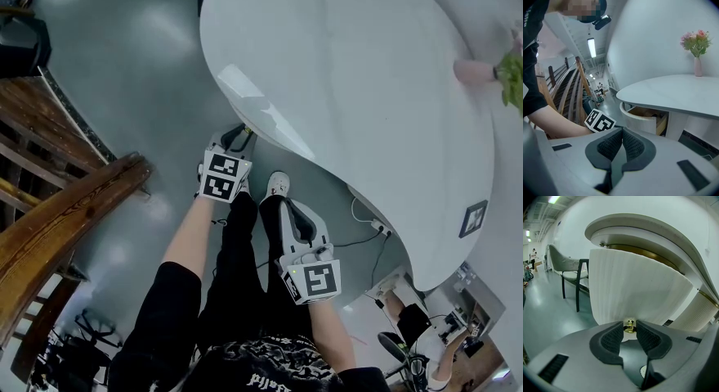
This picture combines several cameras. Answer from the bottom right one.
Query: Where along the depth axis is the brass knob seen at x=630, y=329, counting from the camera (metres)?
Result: ~0.102 m
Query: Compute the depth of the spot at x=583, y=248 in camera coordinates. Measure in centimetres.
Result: ~75.8 cm
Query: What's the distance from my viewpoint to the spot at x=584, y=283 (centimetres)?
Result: ~104.4 cm
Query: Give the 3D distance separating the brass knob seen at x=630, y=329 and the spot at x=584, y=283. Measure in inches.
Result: ~48.2 in
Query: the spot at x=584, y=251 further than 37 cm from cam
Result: yes
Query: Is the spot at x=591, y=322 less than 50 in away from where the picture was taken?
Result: yes
